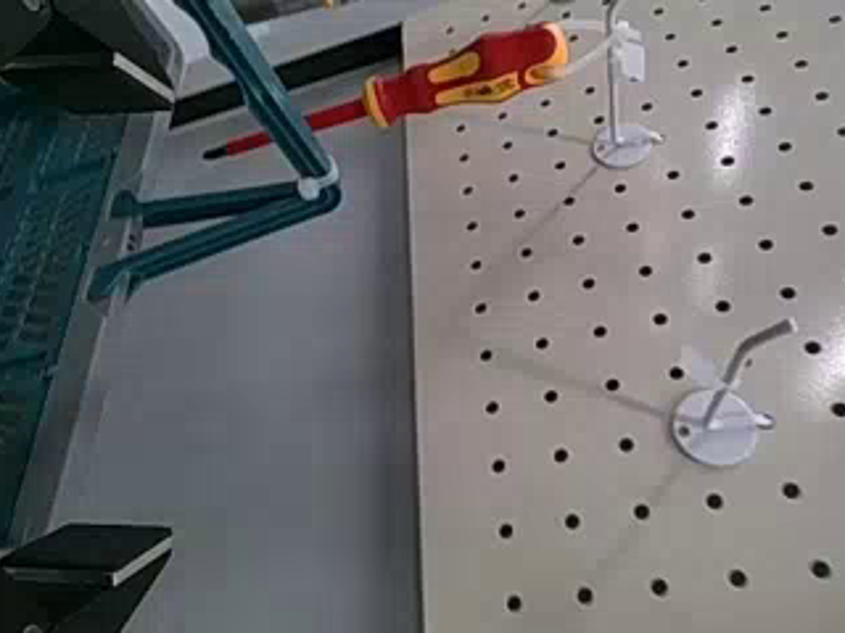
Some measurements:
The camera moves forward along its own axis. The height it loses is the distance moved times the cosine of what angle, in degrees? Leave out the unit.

36

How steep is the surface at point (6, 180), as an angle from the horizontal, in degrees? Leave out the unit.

5

